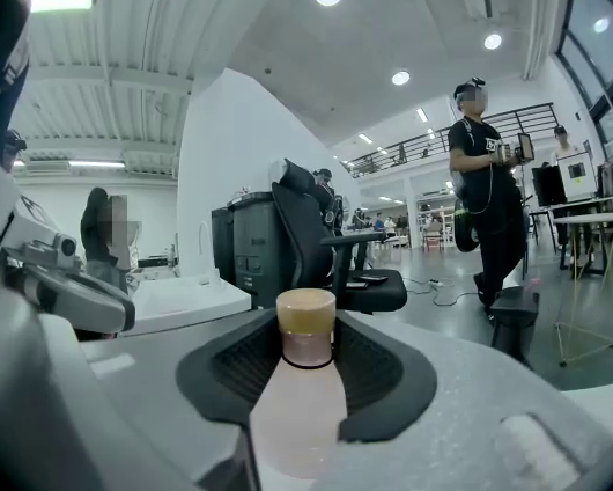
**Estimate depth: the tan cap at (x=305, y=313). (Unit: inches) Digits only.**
3

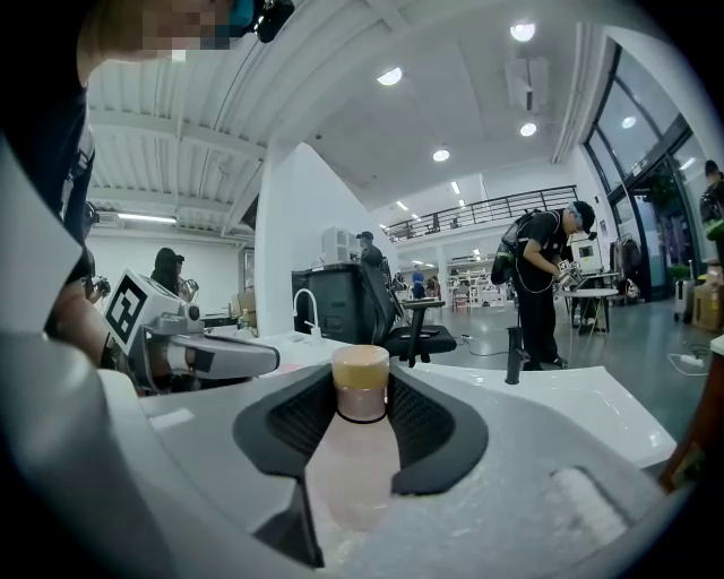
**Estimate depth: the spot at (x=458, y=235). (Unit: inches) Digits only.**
192

